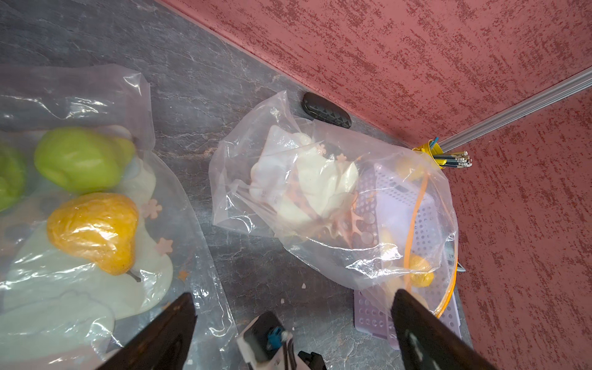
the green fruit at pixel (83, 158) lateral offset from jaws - 24 cm to the left.
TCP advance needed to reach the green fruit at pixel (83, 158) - 16 cm.
